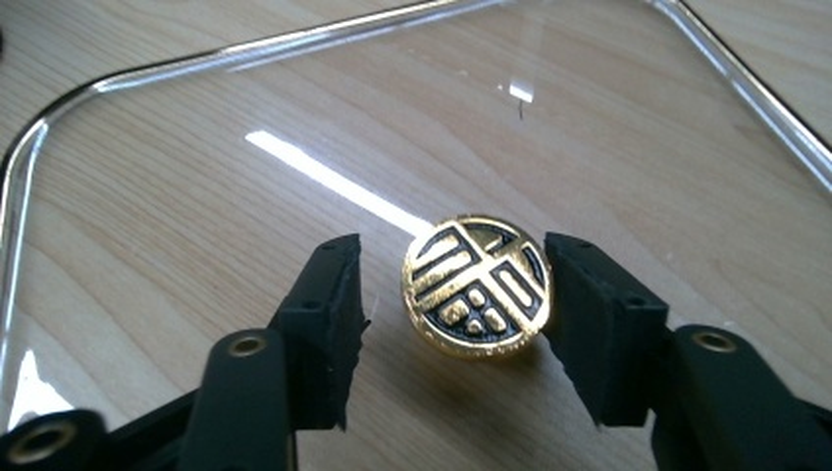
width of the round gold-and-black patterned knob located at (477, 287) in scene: 2.9 centimetres
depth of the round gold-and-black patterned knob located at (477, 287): 8.4 centimetres
